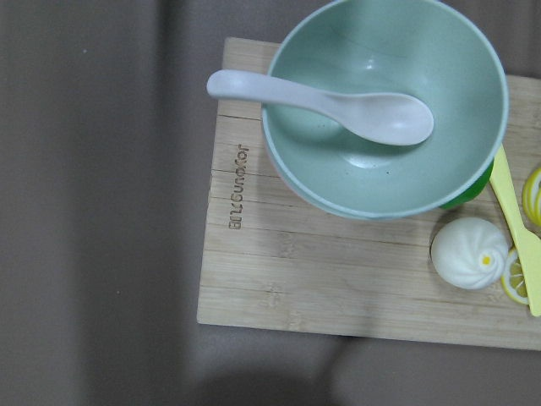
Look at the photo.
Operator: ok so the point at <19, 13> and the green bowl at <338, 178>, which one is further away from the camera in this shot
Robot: the point at <19, 13>
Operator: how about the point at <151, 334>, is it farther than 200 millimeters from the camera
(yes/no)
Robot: yes
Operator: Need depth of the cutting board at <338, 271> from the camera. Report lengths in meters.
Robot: 0.336 meters
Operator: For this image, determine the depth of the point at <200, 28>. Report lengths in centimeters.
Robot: 32.3 centimeters
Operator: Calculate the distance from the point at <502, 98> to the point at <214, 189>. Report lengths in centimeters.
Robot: 21.0 centimeters
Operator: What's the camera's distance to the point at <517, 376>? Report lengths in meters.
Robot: 0.360 meters
